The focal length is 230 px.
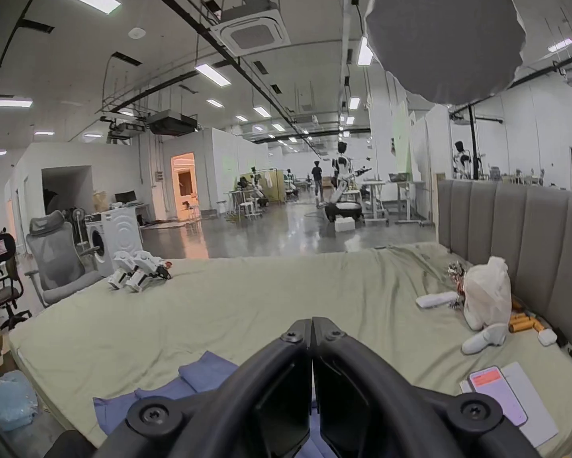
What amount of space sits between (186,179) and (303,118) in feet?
15.13

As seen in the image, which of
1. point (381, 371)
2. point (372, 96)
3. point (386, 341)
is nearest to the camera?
point (381, 371)

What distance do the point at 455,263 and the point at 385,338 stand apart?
55.2 centimetres

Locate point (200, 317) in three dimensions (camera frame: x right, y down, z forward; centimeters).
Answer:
(-29.6, 29.9, 71.0)

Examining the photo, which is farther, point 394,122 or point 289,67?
point 289,67

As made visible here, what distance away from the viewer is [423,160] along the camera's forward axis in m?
3.18

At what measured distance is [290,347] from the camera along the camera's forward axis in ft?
0.26

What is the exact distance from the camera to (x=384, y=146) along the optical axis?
17.257 feet

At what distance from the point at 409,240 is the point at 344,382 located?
3.01 meters

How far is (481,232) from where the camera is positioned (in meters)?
0.64

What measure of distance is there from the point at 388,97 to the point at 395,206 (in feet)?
10.18

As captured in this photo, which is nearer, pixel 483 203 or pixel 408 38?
pixel 483 203

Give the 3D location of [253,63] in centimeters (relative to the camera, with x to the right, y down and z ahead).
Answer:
(-125.1, -536.0, 613.7)

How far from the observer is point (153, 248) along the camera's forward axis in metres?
4.09

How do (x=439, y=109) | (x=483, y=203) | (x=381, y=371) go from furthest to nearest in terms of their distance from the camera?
(x=439, y=109) > (x=483, y=203) > (x=381, y=371)

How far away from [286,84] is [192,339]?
27.915 feet

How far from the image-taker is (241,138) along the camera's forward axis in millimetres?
7419

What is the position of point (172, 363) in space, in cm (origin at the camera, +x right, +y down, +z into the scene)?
(-30.7, 34.8, 48.4)

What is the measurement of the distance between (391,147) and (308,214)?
2828 millimetres

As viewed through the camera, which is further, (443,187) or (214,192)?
(214,192)

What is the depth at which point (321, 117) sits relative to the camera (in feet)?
23.70

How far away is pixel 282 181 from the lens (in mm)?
7182

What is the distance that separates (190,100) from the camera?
681.3cm
